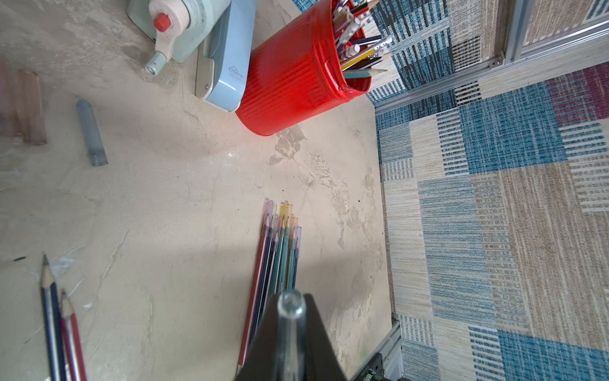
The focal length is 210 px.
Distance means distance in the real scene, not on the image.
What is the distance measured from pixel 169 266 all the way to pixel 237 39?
0.224 m

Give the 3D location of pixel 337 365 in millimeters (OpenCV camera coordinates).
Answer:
(12, 48, 61)

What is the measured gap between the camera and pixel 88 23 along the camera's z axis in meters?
0.172

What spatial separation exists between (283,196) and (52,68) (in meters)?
0.255

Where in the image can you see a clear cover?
[289, 305]

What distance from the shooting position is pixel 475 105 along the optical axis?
2.098 ft

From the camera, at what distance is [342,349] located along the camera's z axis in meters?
0.403

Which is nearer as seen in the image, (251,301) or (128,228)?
(128,228)

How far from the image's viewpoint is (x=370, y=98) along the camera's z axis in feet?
2.560

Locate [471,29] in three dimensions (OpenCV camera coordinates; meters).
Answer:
(0.451, -0.370, 0.539)

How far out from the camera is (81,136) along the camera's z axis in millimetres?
161

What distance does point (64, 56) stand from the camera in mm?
159

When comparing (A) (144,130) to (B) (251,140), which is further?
(B) (251,140)

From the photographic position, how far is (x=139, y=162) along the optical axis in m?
0.188

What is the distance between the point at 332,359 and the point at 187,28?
0.227 m

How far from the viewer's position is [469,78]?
2.151 feet

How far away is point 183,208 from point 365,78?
0.236 metres

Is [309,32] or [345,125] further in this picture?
[345,125]
